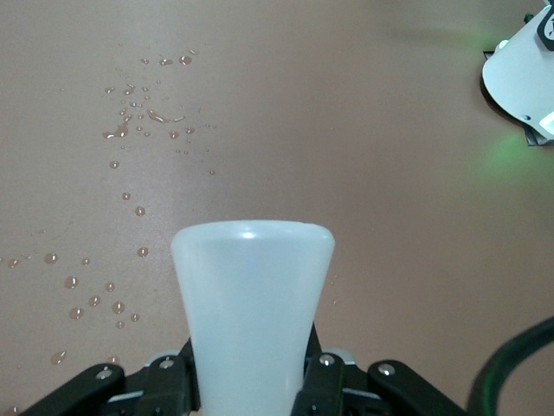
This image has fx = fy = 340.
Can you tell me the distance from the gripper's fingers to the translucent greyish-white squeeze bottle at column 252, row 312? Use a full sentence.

Right now, the translucent greyish-white squeeze bottle at column 252, row 312 is 0.043 m from the gripper tips.

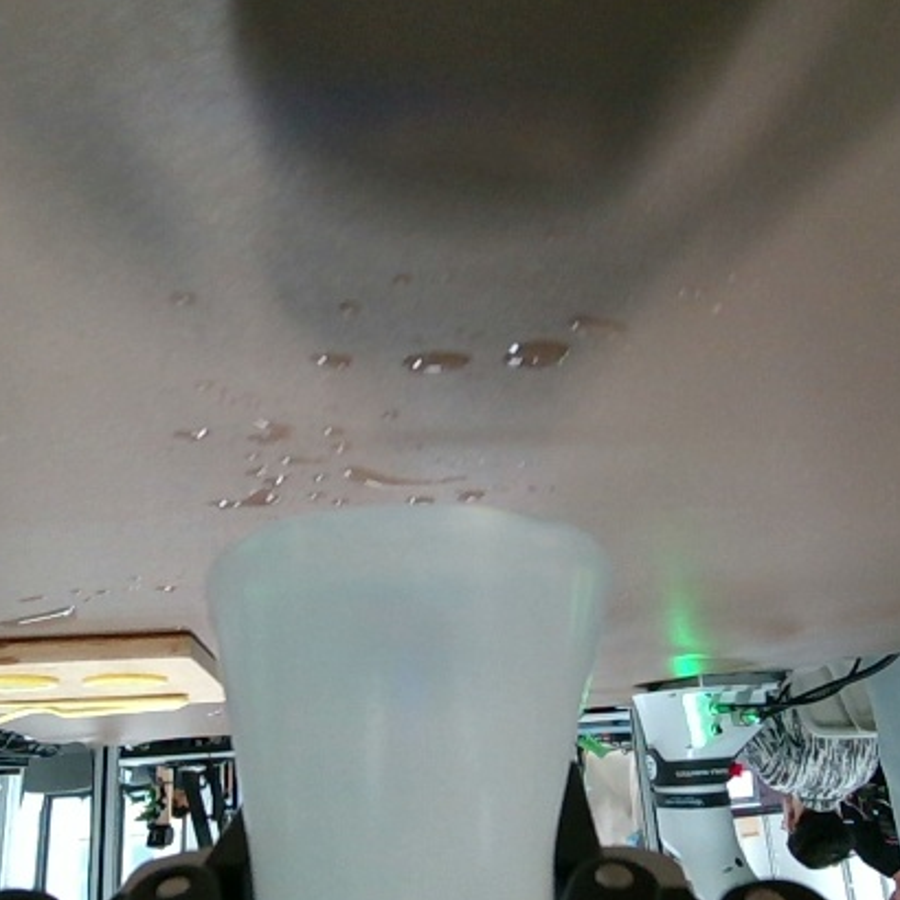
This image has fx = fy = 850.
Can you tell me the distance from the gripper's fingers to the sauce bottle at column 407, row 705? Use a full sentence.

Right now, the sauce bottle at column 407, row 705 is 0.043 m from the gripper tips.

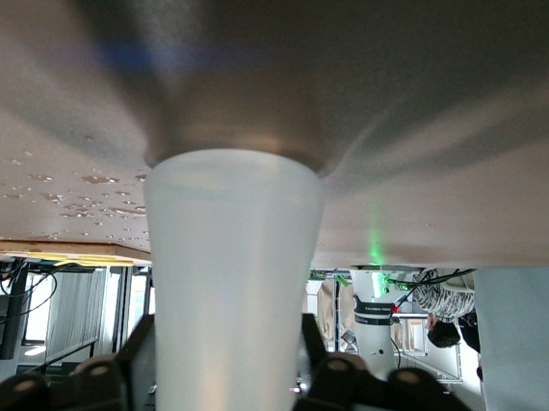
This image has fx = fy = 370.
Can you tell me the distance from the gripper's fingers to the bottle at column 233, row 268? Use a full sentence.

Right now, the bottle at column 233, row 268 is 0.070 m from the gripper tips.

